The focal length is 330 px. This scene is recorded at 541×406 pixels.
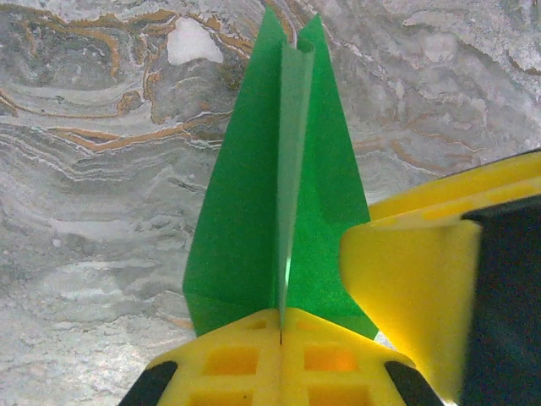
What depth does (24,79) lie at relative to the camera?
0.361 feet

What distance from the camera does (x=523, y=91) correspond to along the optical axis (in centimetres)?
20.8

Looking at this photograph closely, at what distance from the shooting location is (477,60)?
7.48 inches

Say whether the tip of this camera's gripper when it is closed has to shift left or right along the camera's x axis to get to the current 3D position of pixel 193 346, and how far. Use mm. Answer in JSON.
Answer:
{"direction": "left", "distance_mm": 18}

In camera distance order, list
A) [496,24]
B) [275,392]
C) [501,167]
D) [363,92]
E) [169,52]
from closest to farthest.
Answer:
[275,392], [501,167], [169,52], [363,92], [496,24]

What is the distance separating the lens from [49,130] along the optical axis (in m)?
0.114

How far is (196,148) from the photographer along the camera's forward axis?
0.133 metres

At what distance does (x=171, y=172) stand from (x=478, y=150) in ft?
0.576

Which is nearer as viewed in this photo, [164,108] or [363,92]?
[164,108]

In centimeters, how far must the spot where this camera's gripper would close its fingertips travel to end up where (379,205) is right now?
5.4

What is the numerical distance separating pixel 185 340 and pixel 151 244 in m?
0.043

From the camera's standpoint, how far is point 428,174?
0.182 metres

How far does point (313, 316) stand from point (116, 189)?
0.086 m

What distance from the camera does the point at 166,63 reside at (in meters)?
0.126

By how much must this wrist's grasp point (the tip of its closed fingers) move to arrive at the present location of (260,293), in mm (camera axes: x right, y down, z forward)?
(-7, 0, 35)

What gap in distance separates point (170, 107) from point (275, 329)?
0.306 feet

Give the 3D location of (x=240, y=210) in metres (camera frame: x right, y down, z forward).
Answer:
(-0.013, 0.003, 0.128)

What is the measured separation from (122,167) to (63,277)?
0.045 meters

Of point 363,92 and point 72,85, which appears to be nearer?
point 72,85

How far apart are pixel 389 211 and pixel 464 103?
0.399 feet

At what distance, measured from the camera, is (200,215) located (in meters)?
0.129

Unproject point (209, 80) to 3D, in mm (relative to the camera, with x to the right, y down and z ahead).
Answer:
(-26, -49, 133)

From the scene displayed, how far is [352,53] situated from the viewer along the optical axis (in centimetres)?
15.8

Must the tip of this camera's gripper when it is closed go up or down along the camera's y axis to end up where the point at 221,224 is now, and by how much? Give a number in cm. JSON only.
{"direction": "up", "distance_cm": 2.7}

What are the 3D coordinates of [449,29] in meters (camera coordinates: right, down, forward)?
(0.096, -0.096, 0.180)

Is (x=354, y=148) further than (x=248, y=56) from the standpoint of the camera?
Yes

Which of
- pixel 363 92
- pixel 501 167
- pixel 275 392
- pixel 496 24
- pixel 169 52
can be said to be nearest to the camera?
pixel 275 392
